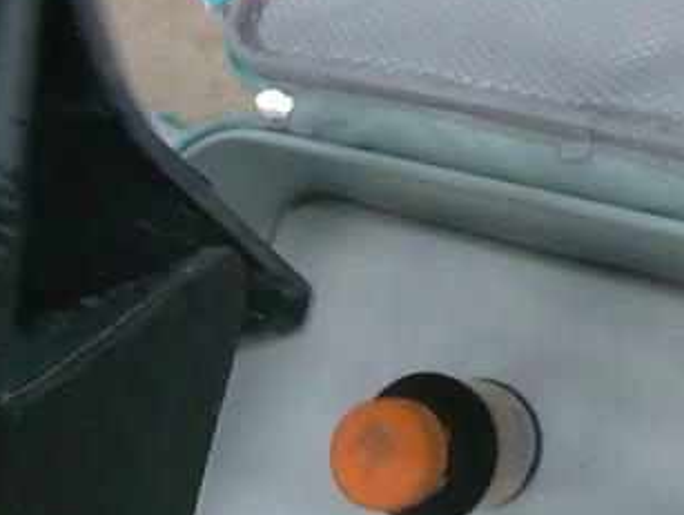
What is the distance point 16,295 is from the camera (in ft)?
0.534

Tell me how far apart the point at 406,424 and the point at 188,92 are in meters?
0.244

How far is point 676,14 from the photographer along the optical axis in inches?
9.98

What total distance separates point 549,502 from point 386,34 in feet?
0.564

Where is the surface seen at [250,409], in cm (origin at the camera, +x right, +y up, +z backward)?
(-3.5, -5.9, -36.8)

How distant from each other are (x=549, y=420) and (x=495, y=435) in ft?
0.183

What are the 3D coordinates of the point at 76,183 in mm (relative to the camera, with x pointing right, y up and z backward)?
(-47, 14, -169)

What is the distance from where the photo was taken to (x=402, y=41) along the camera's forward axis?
0.289 meters

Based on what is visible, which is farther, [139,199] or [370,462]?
[370,462]

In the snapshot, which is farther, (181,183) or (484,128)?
(484,128)

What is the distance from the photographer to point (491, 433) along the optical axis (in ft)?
0.862

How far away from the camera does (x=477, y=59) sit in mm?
273

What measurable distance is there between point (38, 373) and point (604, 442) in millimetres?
246

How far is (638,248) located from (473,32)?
8.9 cm

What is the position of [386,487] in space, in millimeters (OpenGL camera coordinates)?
(12, -57, -229)

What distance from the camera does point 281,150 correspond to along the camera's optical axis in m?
0.307

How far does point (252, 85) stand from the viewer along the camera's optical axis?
0.307 meters

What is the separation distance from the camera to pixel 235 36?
1.039 ft

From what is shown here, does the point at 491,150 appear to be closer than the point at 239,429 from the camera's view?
Yes

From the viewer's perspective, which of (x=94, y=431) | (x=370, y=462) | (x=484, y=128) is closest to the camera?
(x=94, y=431)

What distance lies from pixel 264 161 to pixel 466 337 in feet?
0.328

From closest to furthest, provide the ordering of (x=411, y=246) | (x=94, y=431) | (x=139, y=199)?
(x=94, y=431) < (x=139, y=199) < (x=411, y=246)

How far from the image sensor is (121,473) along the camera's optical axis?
0.110 meters
